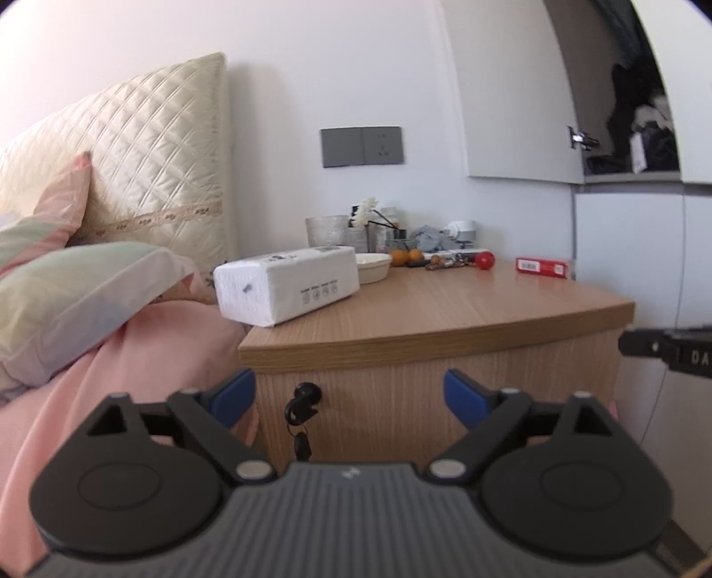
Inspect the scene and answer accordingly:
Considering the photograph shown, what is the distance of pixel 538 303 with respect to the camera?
0.292 m

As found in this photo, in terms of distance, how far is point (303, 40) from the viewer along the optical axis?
559 millimetres

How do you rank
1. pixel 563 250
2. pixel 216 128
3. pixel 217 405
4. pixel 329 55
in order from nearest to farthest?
pixel 217 405, pixel 216 128, pixel 329 55, pixel 563 250

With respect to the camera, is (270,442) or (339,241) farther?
(339,241)

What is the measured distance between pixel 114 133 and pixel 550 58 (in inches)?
40.50

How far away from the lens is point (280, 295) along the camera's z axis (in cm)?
28.0

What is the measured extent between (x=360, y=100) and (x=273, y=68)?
0.205m

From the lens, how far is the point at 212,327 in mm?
430

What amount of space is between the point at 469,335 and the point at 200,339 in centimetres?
31.4

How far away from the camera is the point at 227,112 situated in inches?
21.56

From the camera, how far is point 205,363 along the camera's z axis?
0.350 meters

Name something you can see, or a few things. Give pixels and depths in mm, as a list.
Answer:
- drawer (423, 391): 268 mm
- key (304, 397): 245 mm
- nightstand (436, 320): 270 mm

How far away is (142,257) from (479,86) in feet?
2.407

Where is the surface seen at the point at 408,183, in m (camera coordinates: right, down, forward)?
(0.116, -0.236, 0.659)

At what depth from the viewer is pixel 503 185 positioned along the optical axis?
26.51 inches

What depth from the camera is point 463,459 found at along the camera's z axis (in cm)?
6.2

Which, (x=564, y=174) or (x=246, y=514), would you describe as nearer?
(x=246, y=514)

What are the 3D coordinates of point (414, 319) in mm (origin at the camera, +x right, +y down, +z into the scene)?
(53, 20, 278)
